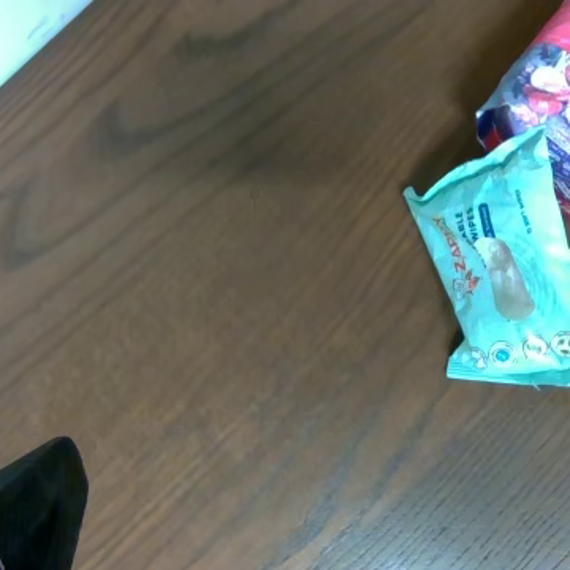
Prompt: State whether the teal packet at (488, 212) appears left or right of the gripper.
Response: right

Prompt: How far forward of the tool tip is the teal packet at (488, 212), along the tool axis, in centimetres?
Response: roughly 17.1 centimetres

